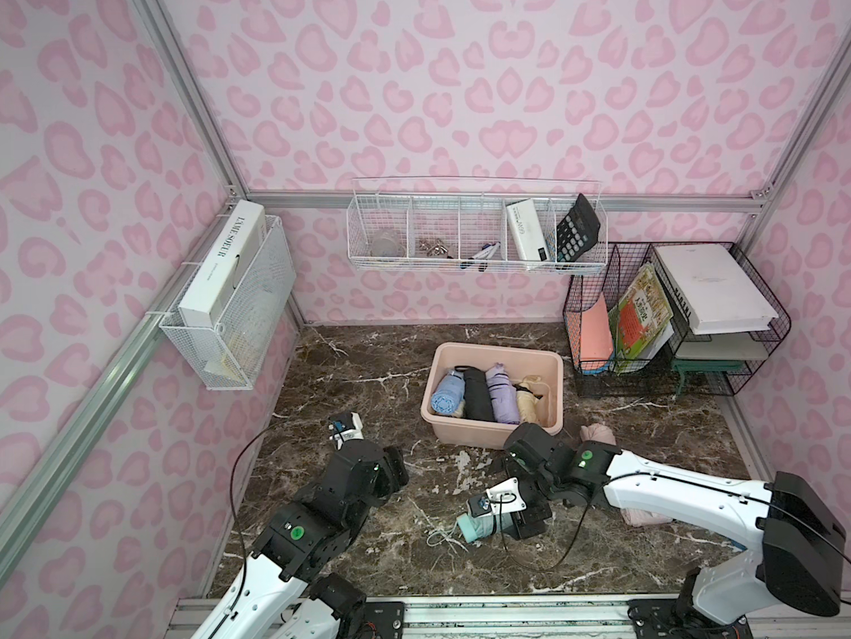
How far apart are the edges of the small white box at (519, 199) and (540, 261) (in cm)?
14.0
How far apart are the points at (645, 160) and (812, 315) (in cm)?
47.9
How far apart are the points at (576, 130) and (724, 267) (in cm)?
48.5
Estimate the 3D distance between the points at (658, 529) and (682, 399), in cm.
34.9
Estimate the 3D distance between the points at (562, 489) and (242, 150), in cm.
92.7
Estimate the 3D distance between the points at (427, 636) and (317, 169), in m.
0.96
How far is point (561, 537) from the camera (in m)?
0.85
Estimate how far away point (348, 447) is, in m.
0.56
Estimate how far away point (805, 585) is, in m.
0.42
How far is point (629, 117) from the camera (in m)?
0.86
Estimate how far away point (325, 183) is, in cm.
95.6
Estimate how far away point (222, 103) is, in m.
0.83
